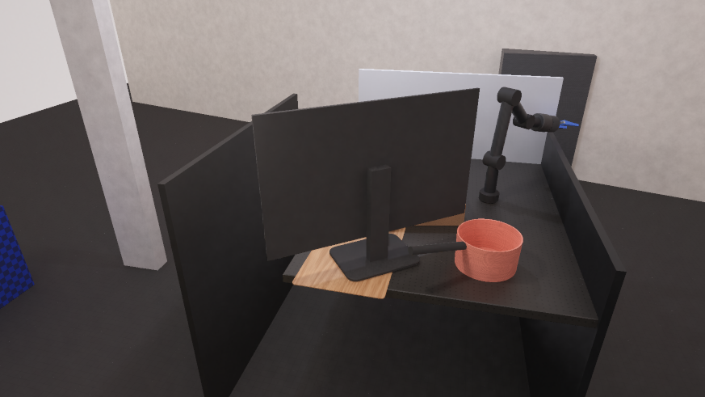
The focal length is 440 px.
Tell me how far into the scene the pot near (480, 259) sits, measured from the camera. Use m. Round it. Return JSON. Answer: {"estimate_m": 1.1}
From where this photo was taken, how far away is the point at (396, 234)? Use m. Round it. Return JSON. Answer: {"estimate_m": 1.4}
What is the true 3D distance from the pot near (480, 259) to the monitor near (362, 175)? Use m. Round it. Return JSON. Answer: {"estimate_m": 0.4}
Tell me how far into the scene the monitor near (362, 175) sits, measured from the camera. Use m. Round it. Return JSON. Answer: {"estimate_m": 1.1}
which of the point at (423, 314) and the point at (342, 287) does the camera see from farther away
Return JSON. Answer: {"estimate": "point at (423, 314)"}
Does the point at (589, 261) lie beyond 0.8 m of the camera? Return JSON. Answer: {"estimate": true}
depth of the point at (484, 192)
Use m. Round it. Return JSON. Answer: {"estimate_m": 1.6}
